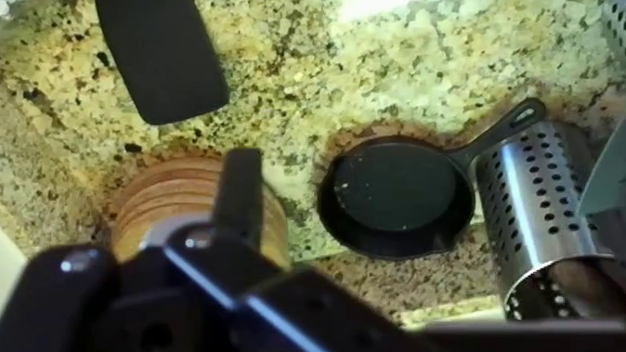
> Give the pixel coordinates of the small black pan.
(397, 193)
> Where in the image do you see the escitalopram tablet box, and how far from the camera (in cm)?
I don't see any escitalopram tablet box in this image.
